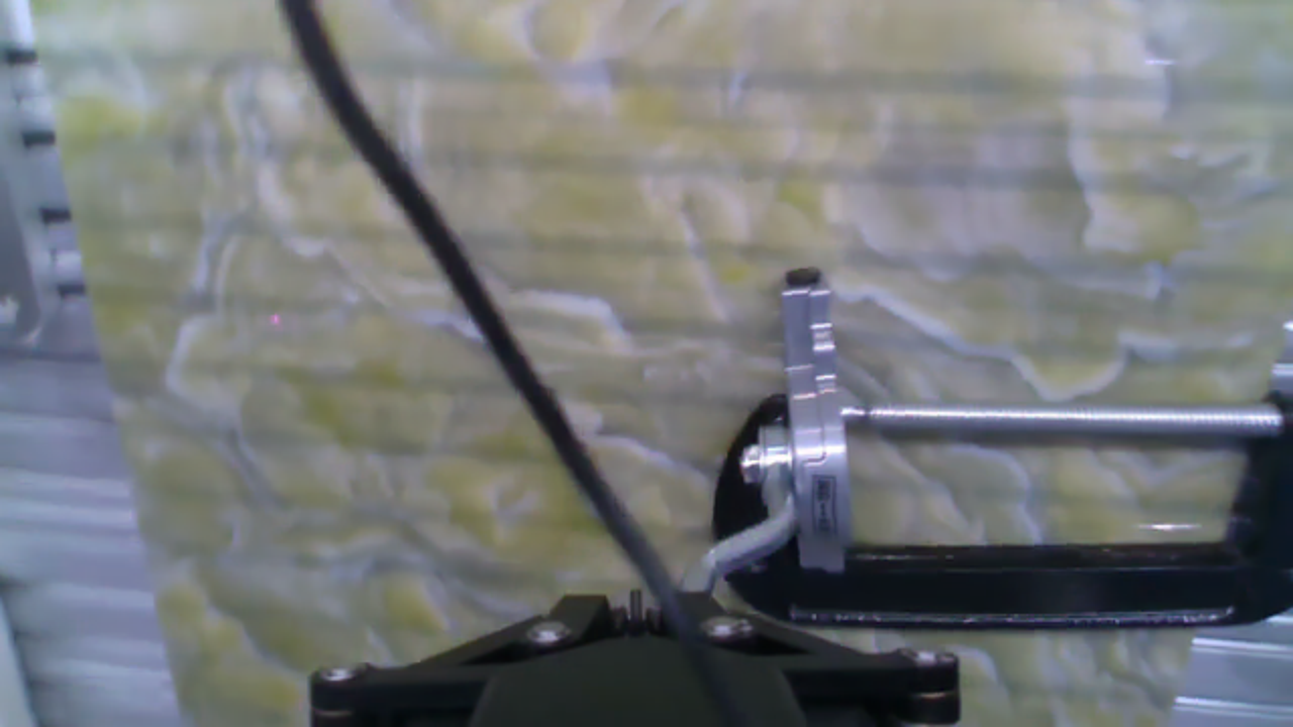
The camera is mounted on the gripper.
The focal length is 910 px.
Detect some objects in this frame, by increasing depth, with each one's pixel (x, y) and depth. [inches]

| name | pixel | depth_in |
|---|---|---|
| silver metal bracket | [819, 465] | 15.4 |
| black metal C-clamp | [786, 548] | 18.7 |

